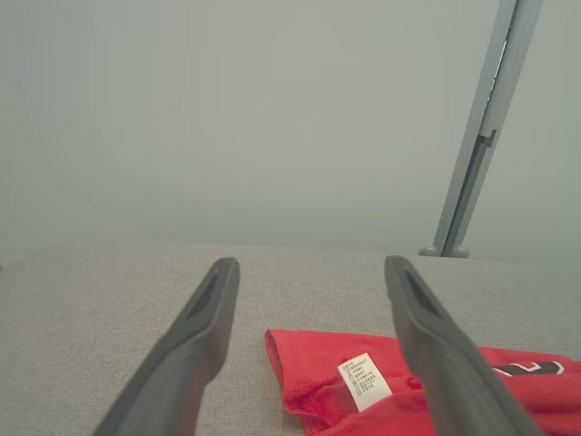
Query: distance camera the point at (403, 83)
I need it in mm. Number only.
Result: 666
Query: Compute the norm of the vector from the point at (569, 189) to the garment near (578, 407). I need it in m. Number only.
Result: 0.701
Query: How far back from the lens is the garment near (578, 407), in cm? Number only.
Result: 21.0
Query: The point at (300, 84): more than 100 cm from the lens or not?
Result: No
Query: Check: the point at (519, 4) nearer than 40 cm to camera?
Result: No
